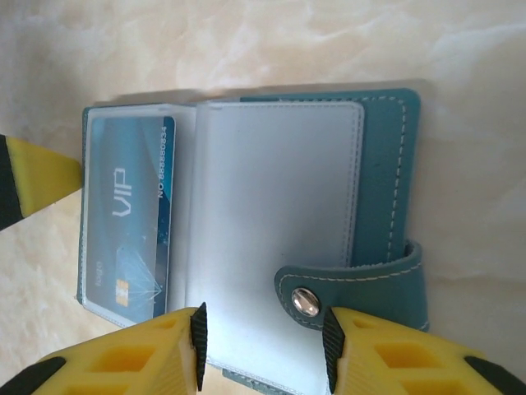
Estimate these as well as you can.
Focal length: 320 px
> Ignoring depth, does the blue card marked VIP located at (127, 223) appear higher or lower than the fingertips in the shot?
Higher.
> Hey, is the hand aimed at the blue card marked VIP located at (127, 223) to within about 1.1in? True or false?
False.
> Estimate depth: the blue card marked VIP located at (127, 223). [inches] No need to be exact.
5in.
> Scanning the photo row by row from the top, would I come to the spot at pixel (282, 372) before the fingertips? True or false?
False.
